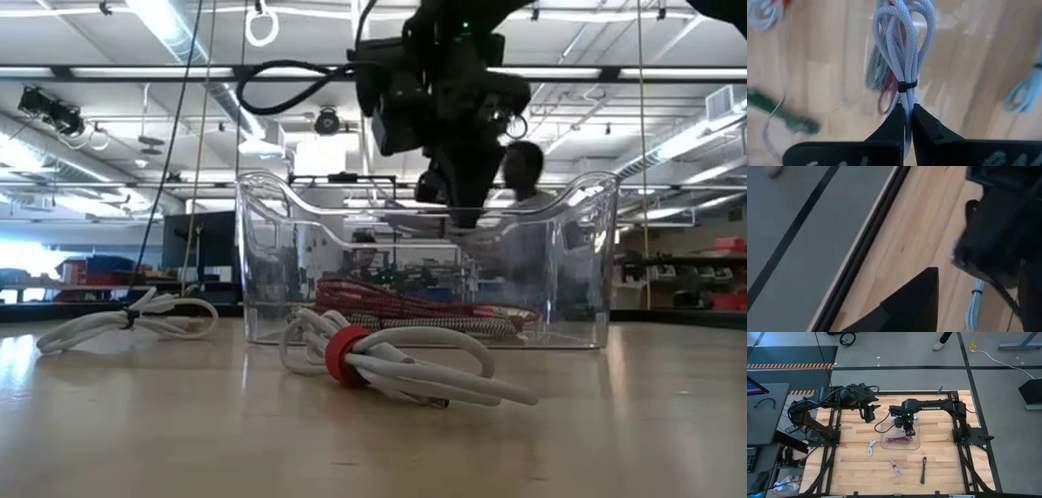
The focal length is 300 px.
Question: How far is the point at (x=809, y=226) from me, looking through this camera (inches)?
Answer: 75 inches

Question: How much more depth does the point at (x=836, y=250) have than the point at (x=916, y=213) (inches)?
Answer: 45 inches

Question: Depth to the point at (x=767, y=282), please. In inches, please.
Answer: 71 inches

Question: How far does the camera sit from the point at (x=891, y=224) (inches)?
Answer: 25 inches

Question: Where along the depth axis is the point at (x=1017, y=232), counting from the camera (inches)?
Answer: 9 inches

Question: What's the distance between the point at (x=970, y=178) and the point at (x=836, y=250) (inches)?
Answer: 61 inches

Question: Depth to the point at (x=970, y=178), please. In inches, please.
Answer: 10 inches

